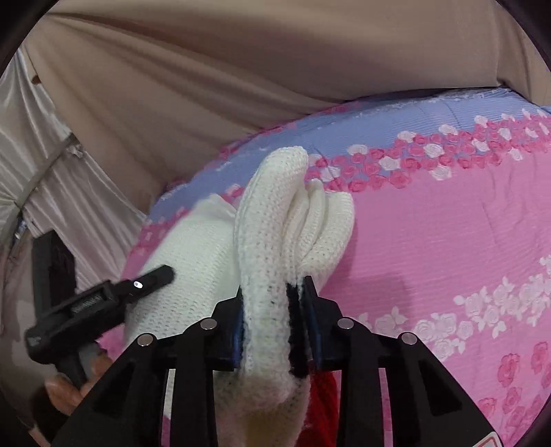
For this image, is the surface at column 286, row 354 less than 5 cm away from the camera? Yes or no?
No

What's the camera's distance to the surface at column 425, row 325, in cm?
15.9 cm

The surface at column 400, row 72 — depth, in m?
0.299 m

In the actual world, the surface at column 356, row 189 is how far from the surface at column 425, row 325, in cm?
21.0 cm

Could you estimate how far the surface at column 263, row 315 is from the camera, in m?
0.094 m

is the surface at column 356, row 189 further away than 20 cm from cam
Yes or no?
Yes

